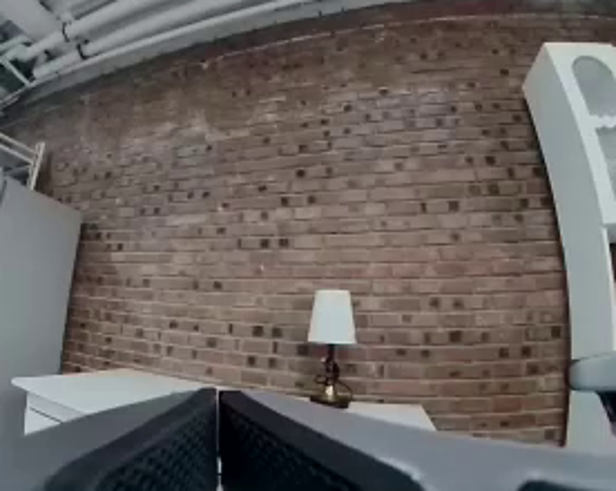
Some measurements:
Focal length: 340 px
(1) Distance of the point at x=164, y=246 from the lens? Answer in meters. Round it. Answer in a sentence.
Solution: The depth of the point at x=164, y=246 is 1.42 meters.
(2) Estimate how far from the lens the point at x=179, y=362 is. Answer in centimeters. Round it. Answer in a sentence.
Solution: From where the picture was taken, the point at x=179, y=362 is about 128 centimeters away.
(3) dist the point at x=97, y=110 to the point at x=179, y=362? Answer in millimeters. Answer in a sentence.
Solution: The point at x=97, y=110 and the point at x=179, y=362 are 1593 millimeters apart.
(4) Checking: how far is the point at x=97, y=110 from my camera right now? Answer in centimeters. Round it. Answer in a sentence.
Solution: Relative to the camera, the point at x=97, y=110 sits at a depth of 169 centimeters.
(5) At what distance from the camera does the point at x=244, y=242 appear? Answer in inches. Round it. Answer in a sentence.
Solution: Looking through the camera, the point at x=244, y=242 is about 54 inches away.
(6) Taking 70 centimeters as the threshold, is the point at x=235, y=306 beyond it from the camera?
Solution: Yep
